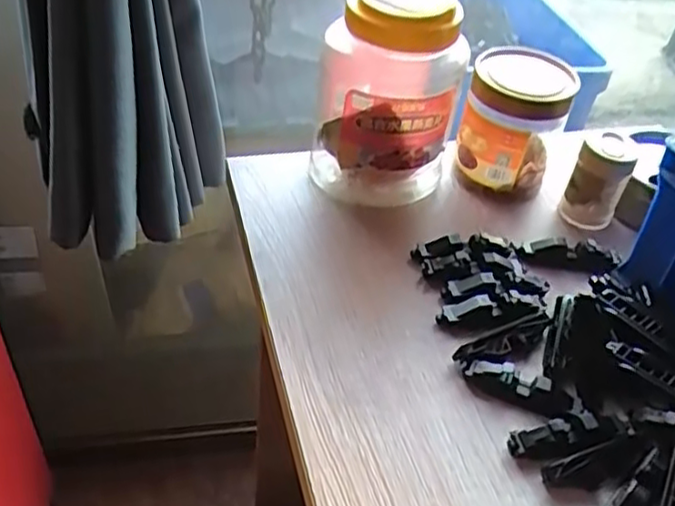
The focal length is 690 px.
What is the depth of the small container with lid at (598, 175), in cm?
57.6
